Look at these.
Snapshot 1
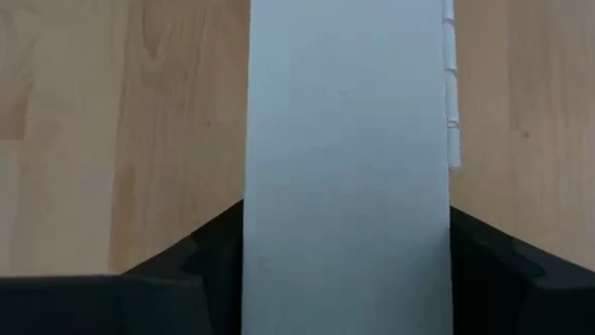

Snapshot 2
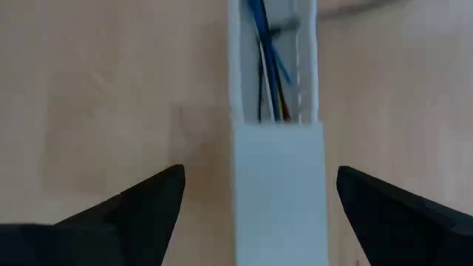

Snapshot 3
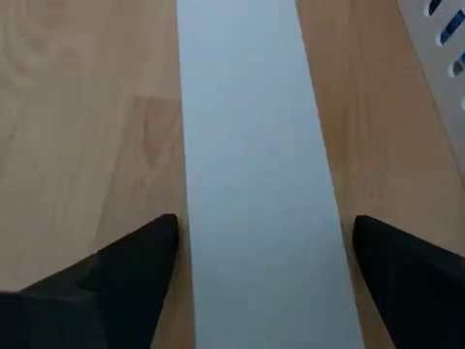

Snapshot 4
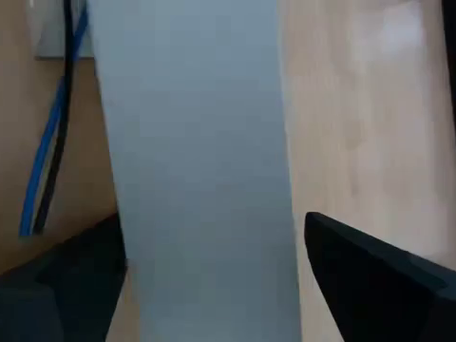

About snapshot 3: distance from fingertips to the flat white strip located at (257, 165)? 2.4 centimeters
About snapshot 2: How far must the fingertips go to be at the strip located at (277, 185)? 3.7 centimeters
